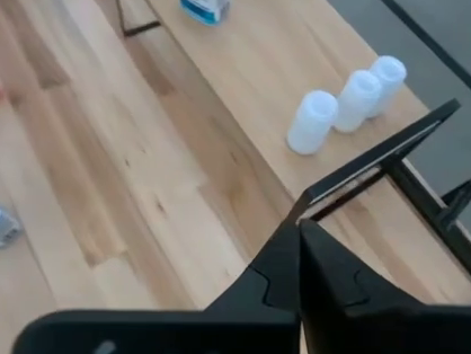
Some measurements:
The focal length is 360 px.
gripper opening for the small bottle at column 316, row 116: 0.03m
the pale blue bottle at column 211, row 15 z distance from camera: 0.40m
